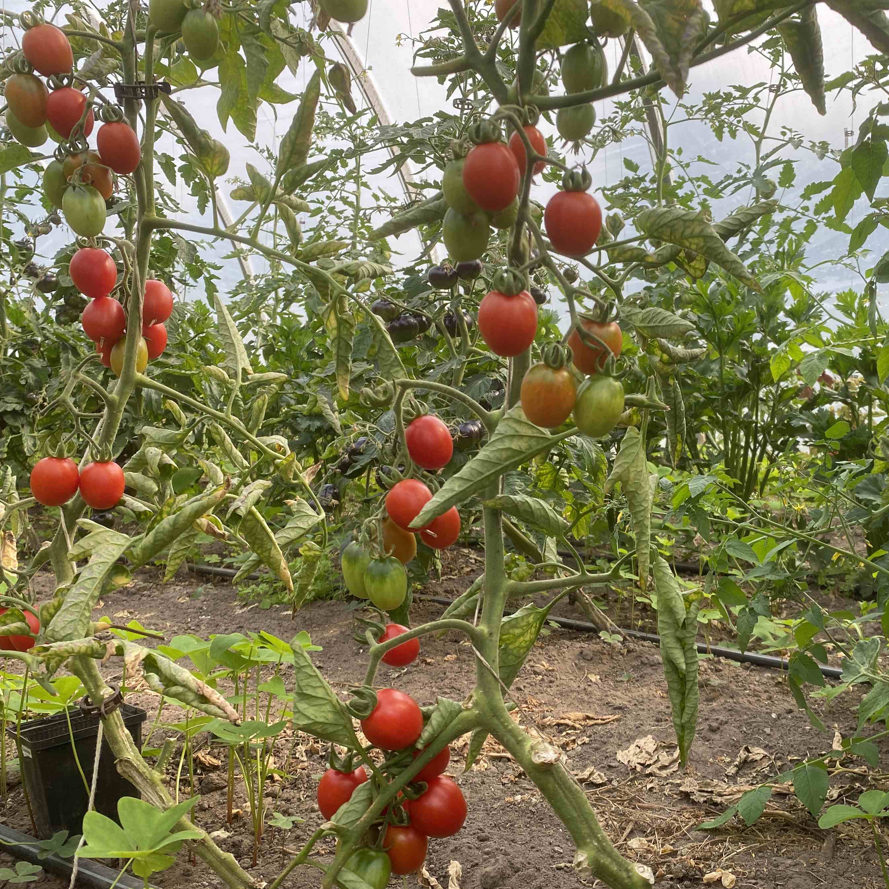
What's the distance from my viewpoint to the green unripe plum tomato located at (598, 405)?
Answer:
27.5 inches
Tell me how wide the red tomato located at (492, 176) is.
Answer:
1.3 inches
Can the hand, opened 2 inches, get around the green unripe plum tomato located at (598, 405)? Answer yes or no.
Answer:
Yes
Quick question, how long is the black plant clip located at (140, 90)?
Answer:
1.7 inches
In the real world, how long is the cluster of red tomatoes located at (59, 125)?
Answer:
5.9 inches
